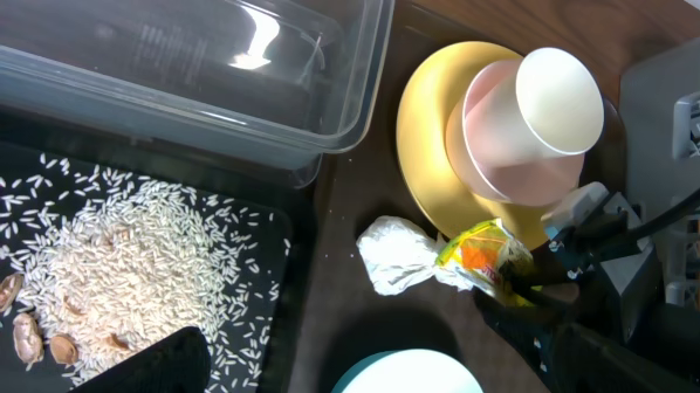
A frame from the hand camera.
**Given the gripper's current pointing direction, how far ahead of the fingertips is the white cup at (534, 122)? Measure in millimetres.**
180

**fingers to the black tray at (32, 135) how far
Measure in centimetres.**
25.0

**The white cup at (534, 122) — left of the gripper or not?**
Nope.

